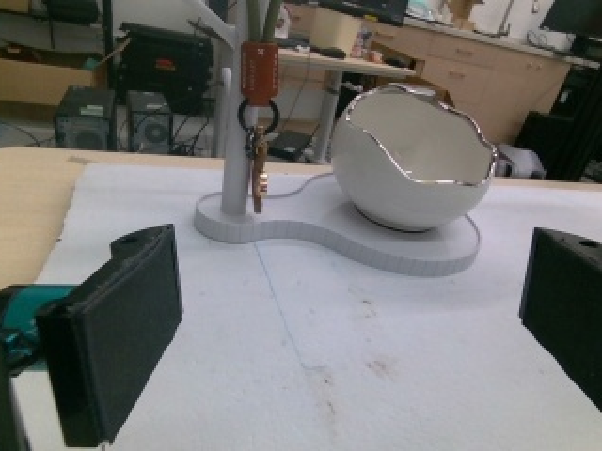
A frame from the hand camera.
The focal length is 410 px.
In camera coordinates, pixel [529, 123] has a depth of 309.9 cm.
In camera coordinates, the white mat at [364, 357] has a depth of 22.8 cm.
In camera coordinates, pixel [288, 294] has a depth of 26.5 cm.
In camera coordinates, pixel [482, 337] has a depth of 26.2 cm.
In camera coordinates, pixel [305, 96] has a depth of 208.6 cm.
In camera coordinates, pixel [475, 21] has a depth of 325.3 cm.
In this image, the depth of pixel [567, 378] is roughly 24.1 cm.
